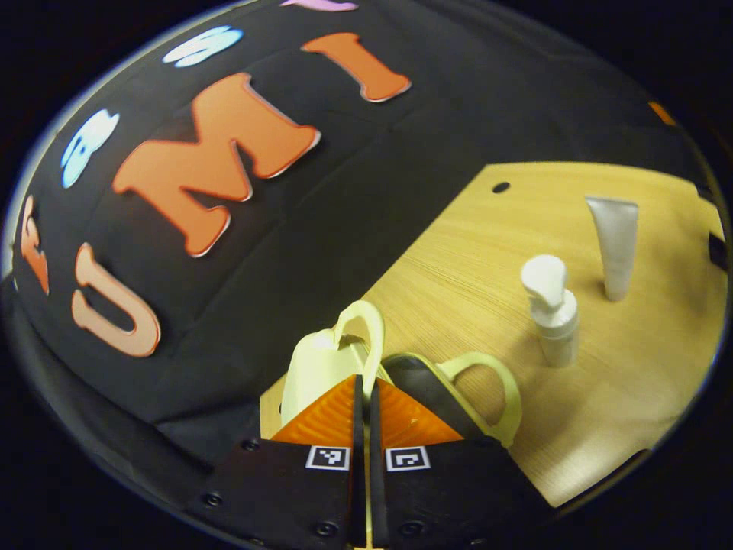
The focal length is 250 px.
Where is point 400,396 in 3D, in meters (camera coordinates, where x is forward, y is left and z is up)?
(0.113, -0.018, -0.072)

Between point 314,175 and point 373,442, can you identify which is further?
point 314,175

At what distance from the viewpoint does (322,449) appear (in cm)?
6.1

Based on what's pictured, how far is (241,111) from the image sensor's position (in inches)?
11.63

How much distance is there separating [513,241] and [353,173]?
332 mm

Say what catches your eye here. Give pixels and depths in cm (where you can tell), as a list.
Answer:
- bench (472, 260): 38.9 cm
- pump bottle (552, 314)
- pale yellow suitcase (319, 367)

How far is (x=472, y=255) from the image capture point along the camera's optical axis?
39.2 cm

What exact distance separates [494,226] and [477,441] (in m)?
0.41

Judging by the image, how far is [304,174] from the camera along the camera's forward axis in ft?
1.37

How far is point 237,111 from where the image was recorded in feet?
0.96

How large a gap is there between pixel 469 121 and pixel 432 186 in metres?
0.23

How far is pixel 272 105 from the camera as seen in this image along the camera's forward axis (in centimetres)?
31.0

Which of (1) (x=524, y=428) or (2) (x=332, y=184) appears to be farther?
(2) (x=332, y=184)

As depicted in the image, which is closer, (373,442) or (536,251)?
(373,442)

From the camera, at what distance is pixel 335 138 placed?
0.40m

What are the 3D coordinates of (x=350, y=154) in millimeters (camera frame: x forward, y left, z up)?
(428, 30, 270)

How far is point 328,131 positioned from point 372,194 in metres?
0.17

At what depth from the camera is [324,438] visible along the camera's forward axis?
7.2cm
